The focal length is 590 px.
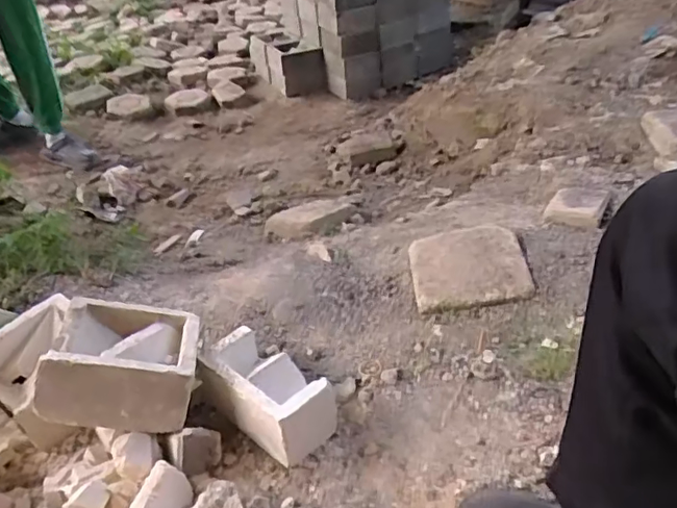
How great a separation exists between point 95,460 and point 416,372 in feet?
1.613

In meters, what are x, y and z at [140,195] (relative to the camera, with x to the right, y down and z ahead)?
(-0.698, -0.207, 2.080)

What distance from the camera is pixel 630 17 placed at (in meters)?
2.123

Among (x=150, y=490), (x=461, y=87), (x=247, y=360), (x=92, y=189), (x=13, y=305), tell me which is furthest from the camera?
(x=92, y=189)

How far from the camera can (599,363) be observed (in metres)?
0.463

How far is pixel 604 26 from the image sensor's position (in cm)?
208.1

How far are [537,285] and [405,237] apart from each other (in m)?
0.335

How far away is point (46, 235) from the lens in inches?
53.68

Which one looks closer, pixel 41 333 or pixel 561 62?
pixel 41 333

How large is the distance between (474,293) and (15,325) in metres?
0.790

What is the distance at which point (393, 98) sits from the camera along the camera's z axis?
249.7cm

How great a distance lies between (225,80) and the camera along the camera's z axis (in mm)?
2677

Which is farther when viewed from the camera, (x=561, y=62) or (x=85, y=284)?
(x=561, y=62)

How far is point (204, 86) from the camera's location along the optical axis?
2693 mm

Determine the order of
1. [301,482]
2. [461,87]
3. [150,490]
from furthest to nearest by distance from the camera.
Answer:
[461,87]
[301,482]
[150,490]

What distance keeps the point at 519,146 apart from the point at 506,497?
1.139 m

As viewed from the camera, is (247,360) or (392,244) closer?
(247,360)

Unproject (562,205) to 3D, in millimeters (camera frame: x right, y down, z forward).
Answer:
(458, -99, 1206)

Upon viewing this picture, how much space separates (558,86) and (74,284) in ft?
4.772

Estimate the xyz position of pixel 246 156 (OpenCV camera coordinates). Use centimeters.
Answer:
(-35.9, -37.9, 230.4)

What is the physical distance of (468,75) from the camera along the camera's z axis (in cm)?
192.3

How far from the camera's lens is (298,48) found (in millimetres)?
2687

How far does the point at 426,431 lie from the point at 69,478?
19.64 inches
